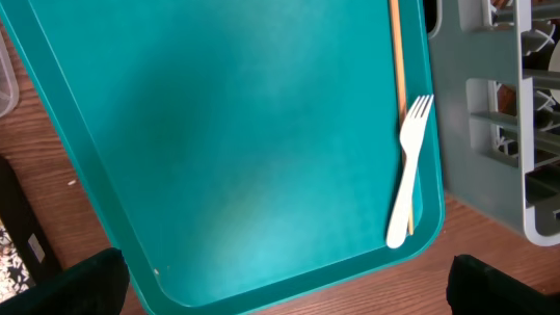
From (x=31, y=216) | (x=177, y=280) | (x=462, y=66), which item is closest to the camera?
(x=462, y=66)

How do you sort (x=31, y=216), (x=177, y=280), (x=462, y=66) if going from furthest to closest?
(x=177, y=280) → (x=31, y=216) → (x=462, y=66)

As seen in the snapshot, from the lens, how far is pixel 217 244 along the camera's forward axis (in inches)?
12.71

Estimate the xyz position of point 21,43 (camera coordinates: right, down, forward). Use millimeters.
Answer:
(-182, -80, 237)

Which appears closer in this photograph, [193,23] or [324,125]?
[193,23]

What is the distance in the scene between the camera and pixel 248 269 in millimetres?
336

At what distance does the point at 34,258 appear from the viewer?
0.897ft

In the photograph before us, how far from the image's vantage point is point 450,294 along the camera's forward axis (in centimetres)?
9.5

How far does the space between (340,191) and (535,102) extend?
19.2cm

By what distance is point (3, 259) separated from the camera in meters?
0.295

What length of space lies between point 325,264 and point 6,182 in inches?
11.21

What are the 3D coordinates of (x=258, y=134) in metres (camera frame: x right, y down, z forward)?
(-0.019, -0.020, 0.294)

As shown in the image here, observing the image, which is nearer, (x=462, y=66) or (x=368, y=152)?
(x=462, y=66)

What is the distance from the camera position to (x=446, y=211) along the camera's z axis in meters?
0.352

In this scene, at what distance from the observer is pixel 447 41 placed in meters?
0.255

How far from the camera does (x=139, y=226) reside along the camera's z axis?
0.307 metres

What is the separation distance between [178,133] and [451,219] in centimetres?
29.1

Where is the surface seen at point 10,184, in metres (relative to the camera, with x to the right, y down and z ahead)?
(-0.211, 0.021, 0.269)

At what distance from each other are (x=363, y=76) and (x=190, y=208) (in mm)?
192

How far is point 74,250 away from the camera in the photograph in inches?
12.09

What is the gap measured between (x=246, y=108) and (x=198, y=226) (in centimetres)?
11.8

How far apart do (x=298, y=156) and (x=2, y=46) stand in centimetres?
23.9
